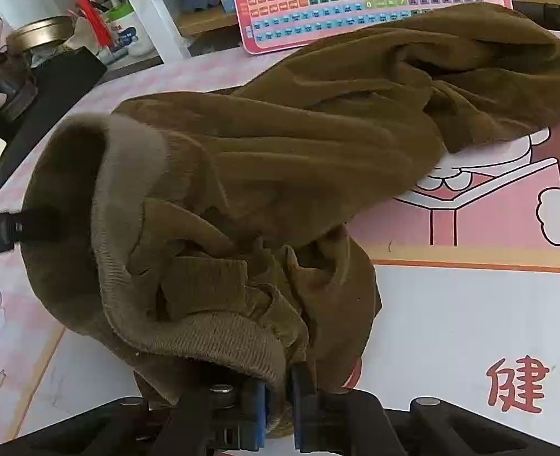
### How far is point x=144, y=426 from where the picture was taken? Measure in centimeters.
7.9 centimetres

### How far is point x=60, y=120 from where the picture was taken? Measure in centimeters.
60.3 centimetres

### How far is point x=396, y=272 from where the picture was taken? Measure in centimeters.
21.6 centimetres

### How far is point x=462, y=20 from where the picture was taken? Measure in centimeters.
23.8 centimetres

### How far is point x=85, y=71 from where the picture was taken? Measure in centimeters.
64.9 centimetres

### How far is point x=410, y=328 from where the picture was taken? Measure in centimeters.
19.1 centimetres

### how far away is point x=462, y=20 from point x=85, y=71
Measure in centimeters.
63.6 centimetres

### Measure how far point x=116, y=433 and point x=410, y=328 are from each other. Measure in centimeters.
15.6 centimetres

